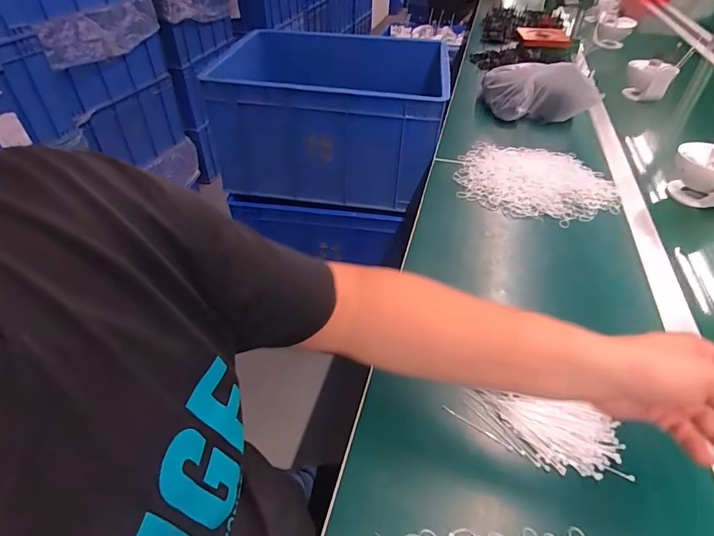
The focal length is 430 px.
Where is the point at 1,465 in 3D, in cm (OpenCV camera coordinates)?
(-13.6, 7.5, 16.1)

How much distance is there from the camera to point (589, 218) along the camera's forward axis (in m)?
0.738

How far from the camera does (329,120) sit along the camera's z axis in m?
0.925

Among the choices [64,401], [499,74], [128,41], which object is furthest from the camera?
[128,41]

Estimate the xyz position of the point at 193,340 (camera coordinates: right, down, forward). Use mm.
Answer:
(-99, 44, 257)

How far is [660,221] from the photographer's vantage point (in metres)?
0.811

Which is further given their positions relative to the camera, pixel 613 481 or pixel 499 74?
pixel 499 74

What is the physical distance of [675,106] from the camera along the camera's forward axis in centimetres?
159.4

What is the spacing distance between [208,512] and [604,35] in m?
1.917

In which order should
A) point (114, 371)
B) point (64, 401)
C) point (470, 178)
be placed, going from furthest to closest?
point (470, 178) → point (114, 371) → point (64, 401)

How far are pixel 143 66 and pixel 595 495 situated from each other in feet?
6.080

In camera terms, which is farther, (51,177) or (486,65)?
(486,65)

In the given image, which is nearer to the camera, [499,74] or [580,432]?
[580,432]

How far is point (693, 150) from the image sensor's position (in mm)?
767

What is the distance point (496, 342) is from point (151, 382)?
256 mm

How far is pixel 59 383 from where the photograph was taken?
7.23 inches

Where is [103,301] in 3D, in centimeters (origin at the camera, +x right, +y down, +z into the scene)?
(-12.6, 1.6, 21.0)

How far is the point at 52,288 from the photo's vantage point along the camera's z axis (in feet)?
0.634

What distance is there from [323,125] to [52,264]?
2.650 ft

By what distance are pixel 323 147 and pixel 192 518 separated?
849mm

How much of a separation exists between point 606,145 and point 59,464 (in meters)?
1.131

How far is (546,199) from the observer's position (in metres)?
0.762

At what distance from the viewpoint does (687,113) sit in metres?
1.555
